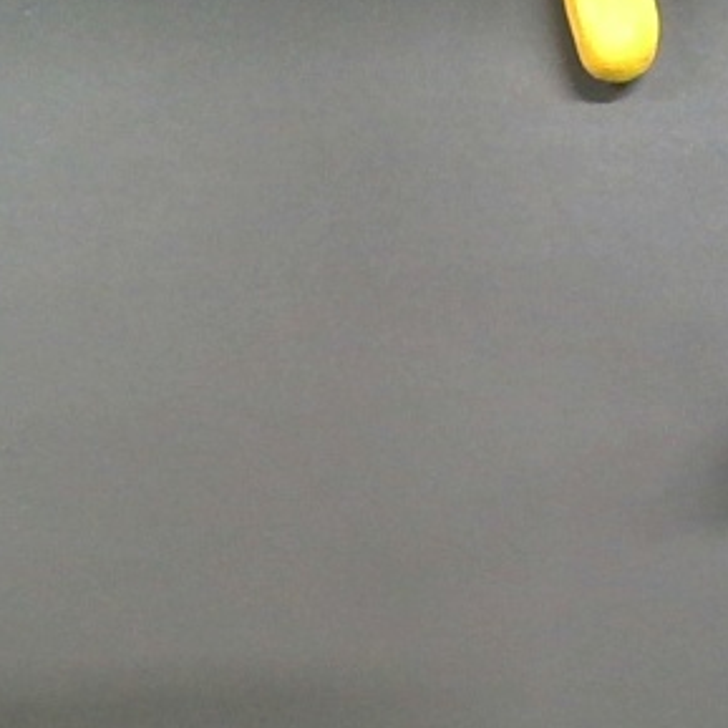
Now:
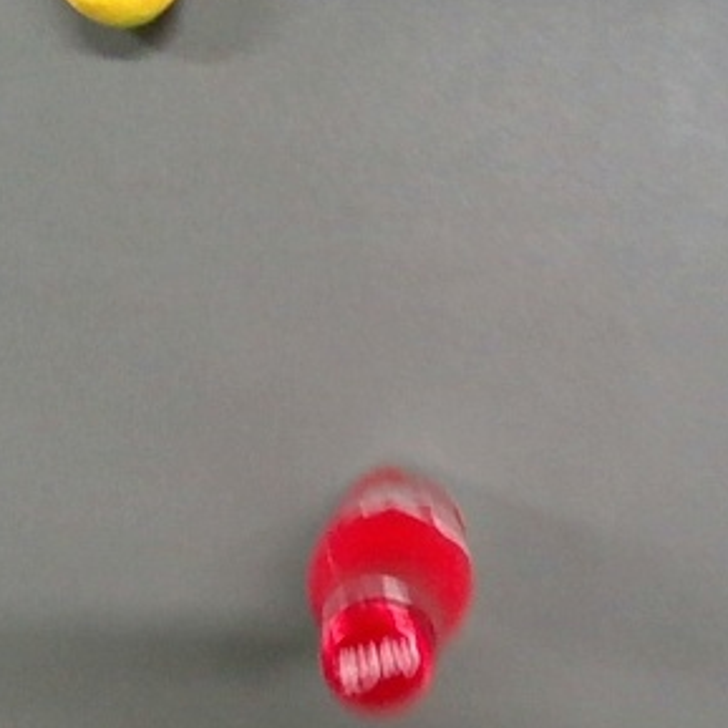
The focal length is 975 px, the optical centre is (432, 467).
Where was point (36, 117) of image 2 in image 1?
[545, 149]
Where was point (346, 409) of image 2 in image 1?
out of view
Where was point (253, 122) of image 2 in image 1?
[698, 137]
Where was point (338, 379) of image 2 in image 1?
out of view
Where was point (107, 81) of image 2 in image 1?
[594, 119]
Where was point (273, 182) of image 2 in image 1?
[715, 178]
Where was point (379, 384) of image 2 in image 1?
out of view
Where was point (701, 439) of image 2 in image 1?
out of view
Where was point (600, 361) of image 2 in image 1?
out of view
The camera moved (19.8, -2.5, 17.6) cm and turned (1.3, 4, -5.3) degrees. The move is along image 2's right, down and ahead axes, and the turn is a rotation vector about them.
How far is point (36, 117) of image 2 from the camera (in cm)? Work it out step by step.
Same point in image 1: (545, 149)
Lens distortion: small
Without the rotation = (545, 149) rotated by (-1.3, -4, 5.3) degrees = (503, 184)
Parallax in x = 503 - 36 = 467 px
Pixels from centre = 503 - 432 = 71 px
Depth = (focal length × move right - pixels from centre × move ahead) / parallax = (975 × 19.8 - 71 × 17.6) / 467 = (19305 - 1249.6) / 467 = 18055.4 / 467 = 38.7 cm
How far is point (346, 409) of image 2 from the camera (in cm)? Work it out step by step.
Same point in image 1: out of view, so can't triangulate
Depth by eye ≈ 39.5 cm
